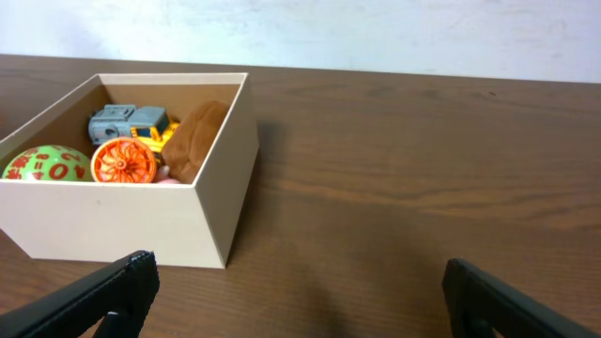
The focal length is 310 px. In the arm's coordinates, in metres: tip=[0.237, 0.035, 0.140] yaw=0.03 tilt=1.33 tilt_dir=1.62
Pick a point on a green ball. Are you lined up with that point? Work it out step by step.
Green ball: at (49, 162)
Going straight down, the gripper lands: below the picture
Gap right in the picture: about -0.203 m
Gap up in the picture: about 0.136 m
Picture right, in the arm's axes = (cos(yaw), sin(yaw)) = (cos(0.03), sin(0.03)) = (1.000, 0.030)
Picture up, in the arm's axes = (-sin(yaw), cos(yaw)) = (-0.030, 1.000)
Move = gap right * picture right + gap up * picture up = -0.203 * (1.000, 0.030) + 0.136 * (-0.030, 1.000) = (-0.207, 0.130) m
New position = tip + move = (0.237, 0.035) + (-0.207, 0.130) = (0.030, 0.165) m
Length of the move = sqrt((-0.207)^2 + 0.130^2) = 0.244 m
Lined up (within 0.02 m)? 0.244 >= 0.02, so no
